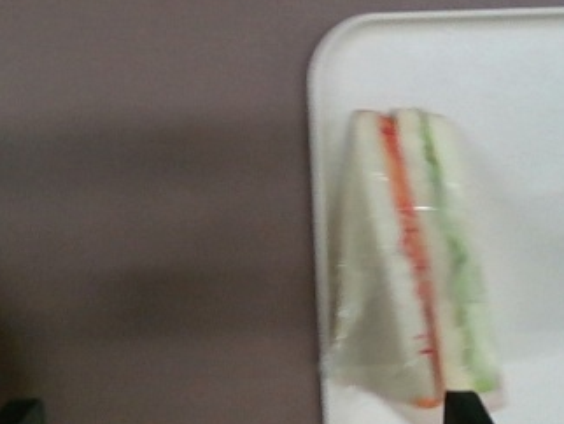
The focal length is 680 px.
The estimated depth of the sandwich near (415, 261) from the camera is 30.5 cm.
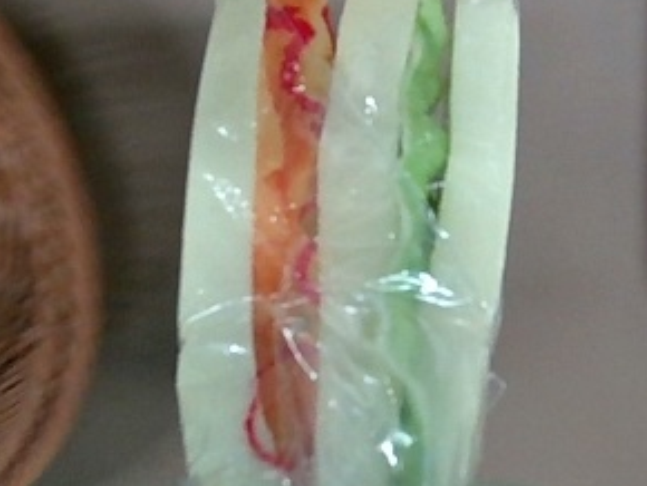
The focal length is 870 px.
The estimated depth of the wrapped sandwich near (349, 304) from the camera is 11.5 cm.
